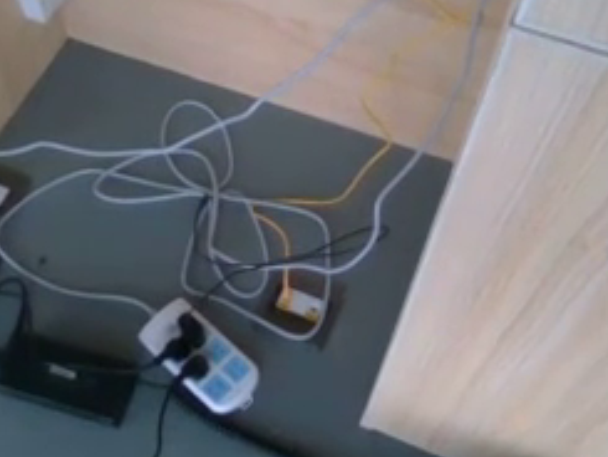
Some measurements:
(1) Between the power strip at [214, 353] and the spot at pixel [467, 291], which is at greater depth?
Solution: The power strip at [214, 353] is the more distant one.
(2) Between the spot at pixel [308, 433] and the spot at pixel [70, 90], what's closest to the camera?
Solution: Should be the spot at pixel [308, 433].
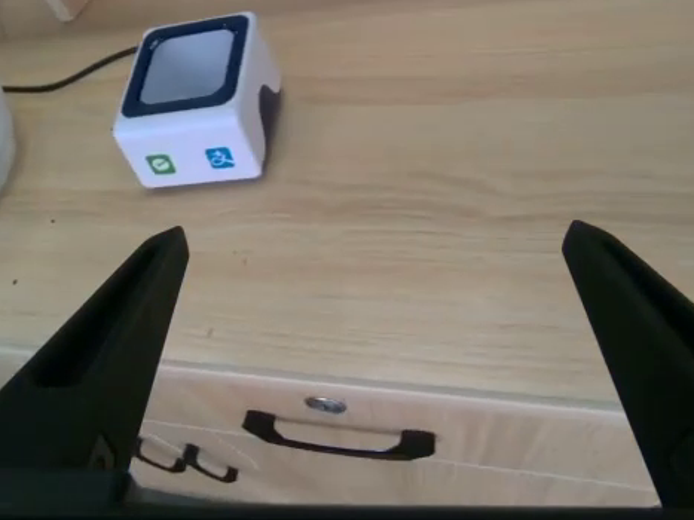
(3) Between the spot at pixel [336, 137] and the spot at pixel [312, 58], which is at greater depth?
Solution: The spot at pixel [312, 58] is the more distant one.
